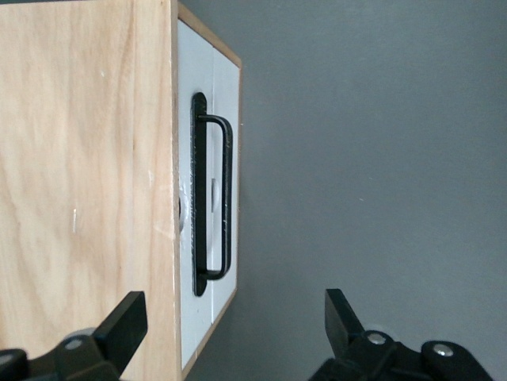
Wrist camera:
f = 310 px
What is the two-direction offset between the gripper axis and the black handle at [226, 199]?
Left 0.018 m, up 0.045 m.

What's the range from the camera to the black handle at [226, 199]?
~0.299 m.

